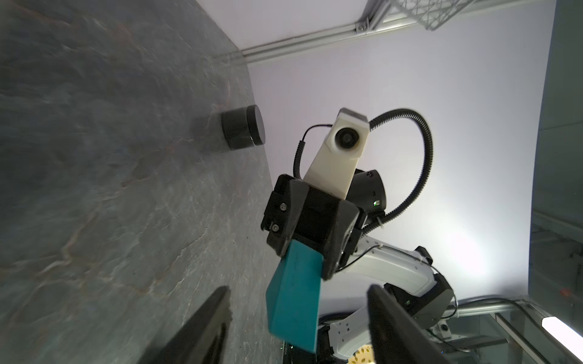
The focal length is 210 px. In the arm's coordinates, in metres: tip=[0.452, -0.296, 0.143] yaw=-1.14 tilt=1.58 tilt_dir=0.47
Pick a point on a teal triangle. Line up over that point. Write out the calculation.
Teal triangle: pixel (293, 302)
Where the gripper would land: (67, 338)
Offset right in the picture ≈ 0.021 m
Offset up in the picture ≈ 0.011 m
Picture right, in the arm's axes = (cos(yaw), sin(yaw)) = (cos(-1.14), sin(-1.14)) = (0.418, -0.909)
Picture up, in the arm's axes = (-sin(yaw), cos(yaw)) = (0.909, 0.418)
Move = offset right × picture right + offset up × picture up = 0.021 × (0.418, -0.909) + 0.011 × (0.909, 0.418) = (0.019, -0.014) m
New position = tip + move = (0.452, -0.296) + (0.019, -0.014) = (0.471, -0.310) m
Distance to move = √(0.019² + (-0.014)²) = 0.024 m
Lined up already (within 0.02 m)? 0.024 ≥ 0.02, so no
